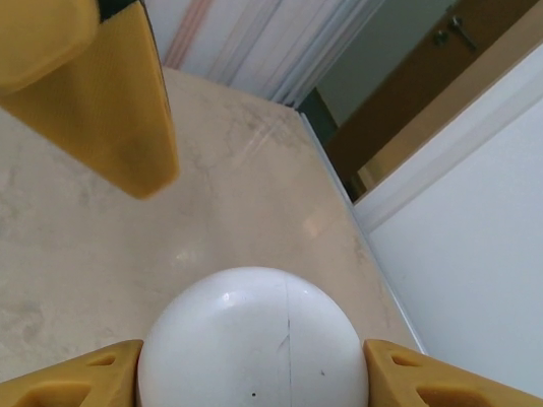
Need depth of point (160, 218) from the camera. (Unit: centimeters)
It's 42.1 centimeters away.
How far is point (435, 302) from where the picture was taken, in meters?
0.631 meters or so.
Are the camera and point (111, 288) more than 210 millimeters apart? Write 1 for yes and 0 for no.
1
